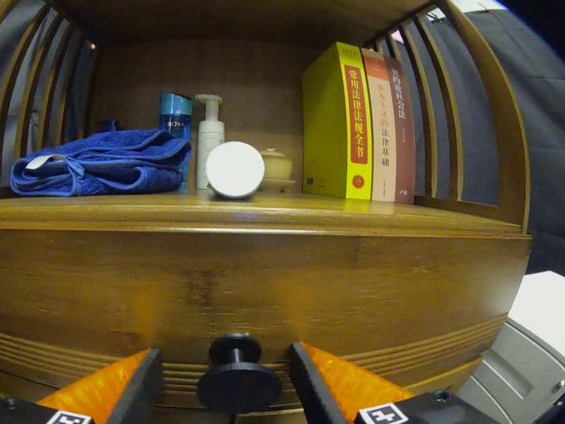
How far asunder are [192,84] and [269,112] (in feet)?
0.620

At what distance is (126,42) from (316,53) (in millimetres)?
476

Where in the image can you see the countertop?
[216, 211]

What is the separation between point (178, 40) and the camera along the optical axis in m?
0.526

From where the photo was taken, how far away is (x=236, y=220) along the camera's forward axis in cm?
13.7

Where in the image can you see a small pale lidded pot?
(276,164)

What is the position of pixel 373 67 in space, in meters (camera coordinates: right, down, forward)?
(0.175, -0.294, 0.415)

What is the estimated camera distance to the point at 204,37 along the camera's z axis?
1.772 feet

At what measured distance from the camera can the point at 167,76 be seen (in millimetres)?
535

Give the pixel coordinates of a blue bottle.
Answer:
[175, 115]

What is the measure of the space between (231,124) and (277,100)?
0.127 meters

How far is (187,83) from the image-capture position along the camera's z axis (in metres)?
0.549

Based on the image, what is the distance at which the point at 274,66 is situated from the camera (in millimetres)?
594

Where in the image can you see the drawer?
(216,292)

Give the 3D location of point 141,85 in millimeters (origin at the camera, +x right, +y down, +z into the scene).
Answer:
(-299, -349, 522)

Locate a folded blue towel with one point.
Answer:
[101,164]

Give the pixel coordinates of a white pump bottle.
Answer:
(208, 139)

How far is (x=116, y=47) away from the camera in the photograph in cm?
48.7

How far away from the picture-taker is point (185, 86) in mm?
549
